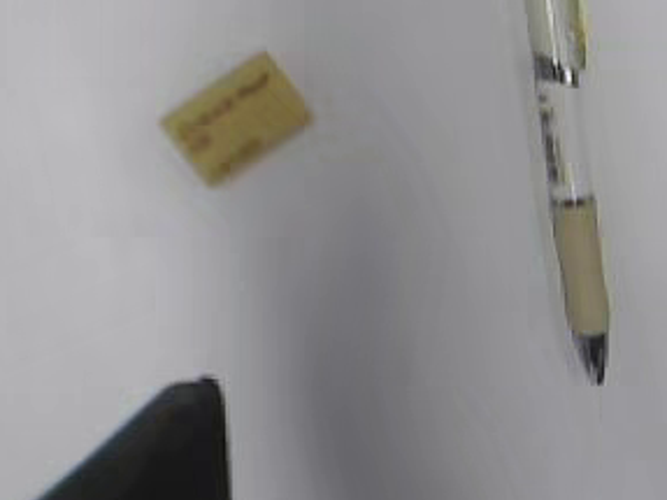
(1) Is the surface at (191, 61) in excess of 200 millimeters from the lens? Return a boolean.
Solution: True
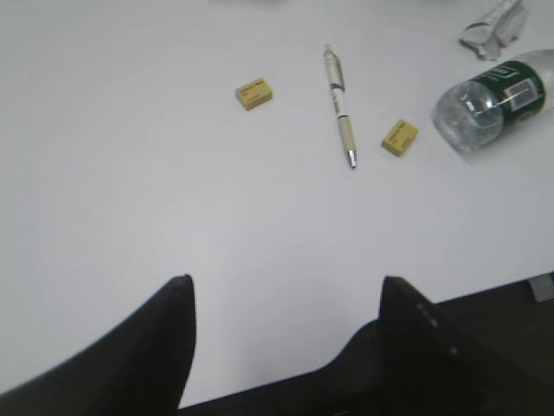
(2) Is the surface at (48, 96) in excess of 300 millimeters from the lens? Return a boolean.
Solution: True
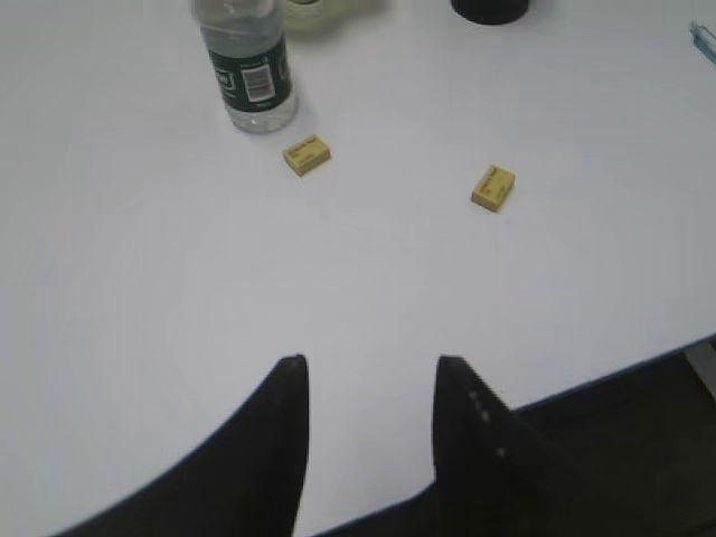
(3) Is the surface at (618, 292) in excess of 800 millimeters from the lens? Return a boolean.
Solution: False
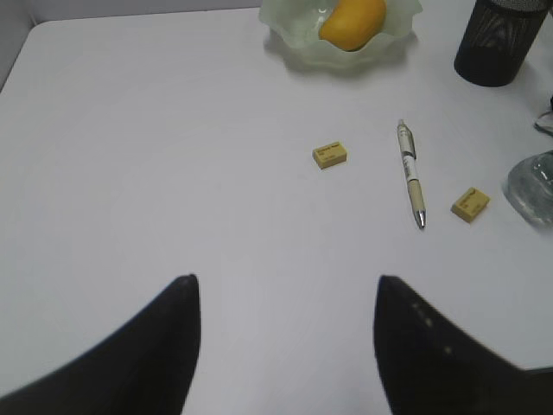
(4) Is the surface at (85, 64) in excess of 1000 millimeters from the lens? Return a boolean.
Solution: False
